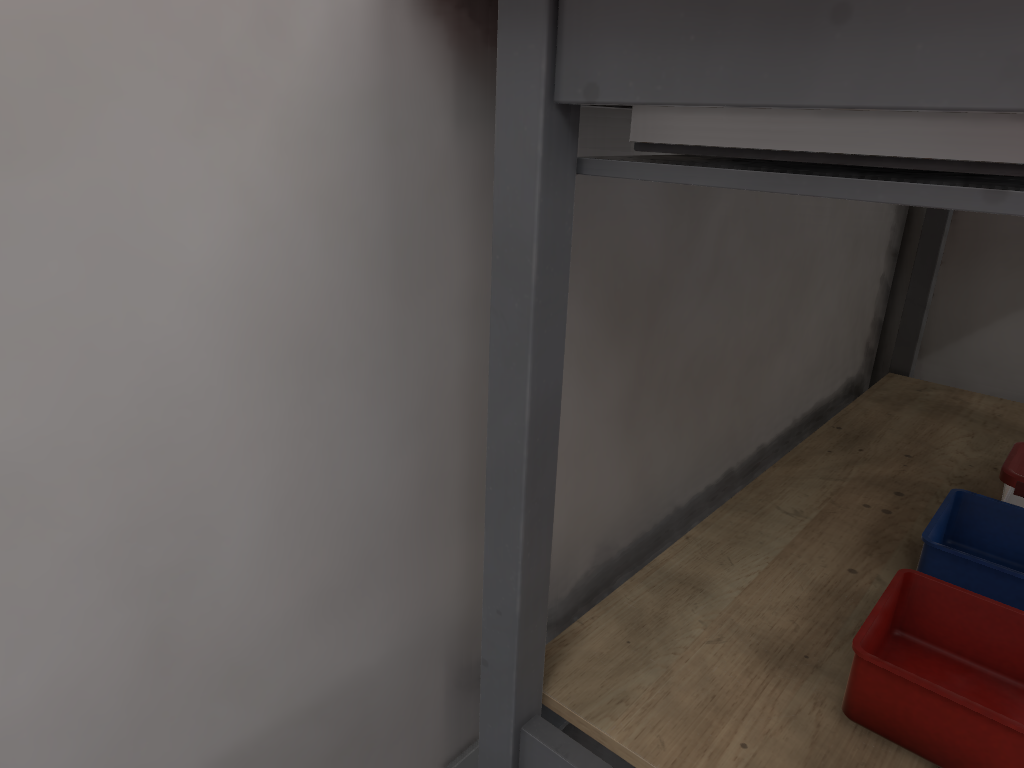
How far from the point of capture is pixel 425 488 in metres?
0.635

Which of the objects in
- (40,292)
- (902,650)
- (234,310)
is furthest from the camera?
(902,650)

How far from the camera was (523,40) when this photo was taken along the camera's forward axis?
1.541 ft

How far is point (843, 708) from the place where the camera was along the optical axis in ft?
2.193

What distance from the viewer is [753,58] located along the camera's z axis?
386 millimetres

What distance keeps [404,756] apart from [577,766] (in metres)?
0.190

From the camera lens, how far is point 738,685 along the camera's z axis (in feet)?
2.310

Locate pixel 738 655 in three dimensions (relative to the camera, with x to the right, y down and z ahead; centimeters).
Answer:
(23.6, 28.3, 74.4)

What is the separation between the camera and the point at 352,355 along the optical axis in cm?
53.5

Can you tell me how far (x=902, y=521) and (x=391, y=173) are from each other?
882 millimetres

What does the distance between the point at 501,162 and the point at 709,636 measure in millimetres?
550

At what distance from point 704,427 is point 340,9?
2.605 ft

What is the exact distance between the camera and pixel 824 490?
109.3cm

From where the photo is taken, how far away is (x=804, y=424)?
4.776 feet

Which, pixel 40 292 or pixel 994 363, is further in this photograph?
pixel 994 363

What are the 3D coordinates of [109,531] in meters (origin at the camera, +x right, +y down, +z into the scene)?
(-0.243, 0.089, 0.431)

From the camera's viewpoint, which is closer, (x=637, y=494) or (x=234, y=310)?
(x=234, y=310)

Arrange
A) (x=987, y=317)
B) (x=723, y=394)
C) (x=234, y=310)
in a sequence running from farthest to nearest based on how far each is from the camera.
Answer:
(x=987, y=317) → (x=723, y=394) → (x=234, y=310)

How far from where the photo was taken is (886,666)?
623 millimetres

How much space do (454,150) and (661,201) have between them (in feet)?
1.093

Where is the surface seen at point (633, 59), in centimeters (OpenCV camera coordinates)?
(7.4, -19.6, 43.2)

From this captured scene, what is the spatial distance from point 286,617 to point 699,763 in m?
0.372
